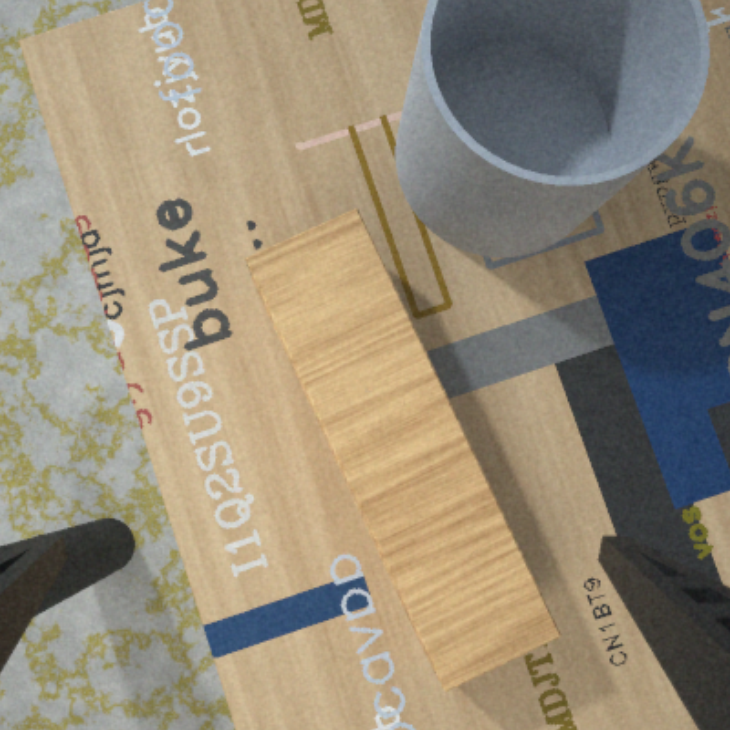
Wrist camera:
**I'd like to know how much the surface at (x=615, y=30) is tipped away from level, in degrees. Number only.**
89

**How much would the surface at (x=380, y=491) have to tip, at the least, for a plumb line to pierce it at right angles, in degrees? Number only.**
0

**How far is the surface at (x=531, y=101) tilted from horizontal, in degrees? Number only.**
0

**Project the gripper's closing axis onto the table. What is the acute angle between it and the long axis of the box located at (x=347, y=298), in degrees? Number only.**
65

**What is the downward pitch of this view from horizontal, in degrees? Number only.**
80

